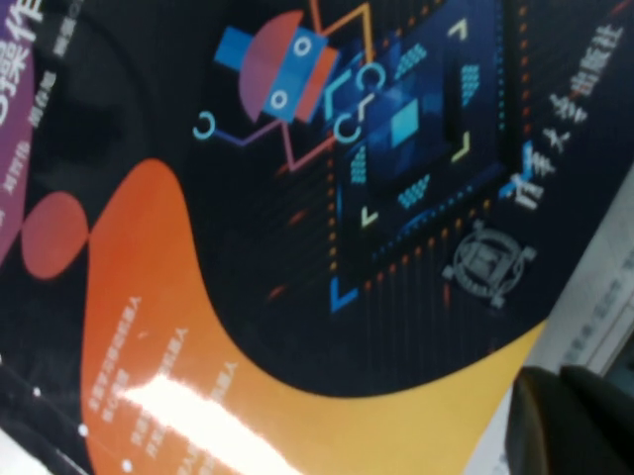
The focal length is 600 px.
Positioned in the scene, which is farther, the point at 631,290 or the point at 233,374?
the point at 233,374

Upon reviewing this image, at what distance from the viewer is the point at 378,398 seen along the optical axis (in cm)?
15.3

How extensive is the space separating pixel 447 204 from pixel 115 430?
0.394 ft

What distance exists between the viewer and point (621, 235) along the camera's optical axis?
13.3cm

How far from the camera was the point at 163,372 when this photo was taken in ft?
0.582

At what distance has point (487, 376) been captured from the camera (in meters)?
0.143

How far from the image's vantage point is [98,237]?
188 mm

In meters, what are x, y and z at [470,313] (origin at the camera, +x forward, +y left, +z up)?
(0.145, -0.037, -0.015)

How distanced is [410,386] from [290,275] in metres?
0.042

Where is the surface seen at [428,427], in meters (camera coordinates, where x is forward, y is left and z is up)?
(0.148, -0.028, -0.043)

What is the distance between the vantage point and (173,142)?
0.177 metres

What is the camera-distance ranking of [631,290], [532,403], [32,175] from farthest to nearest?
[32,175]
[631,290]
[532,403]

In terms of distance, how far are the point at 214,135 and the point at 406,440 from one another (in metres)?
0.098

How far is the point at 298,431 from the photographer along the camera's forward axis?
161 mm

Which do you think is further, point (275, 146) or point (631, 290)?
point (275, 146)

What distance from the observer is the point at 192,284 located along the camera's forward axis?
0.175m

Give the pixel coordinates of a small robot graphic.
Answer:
(282, 69)

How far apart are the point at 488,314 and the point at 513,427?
0.109 feet
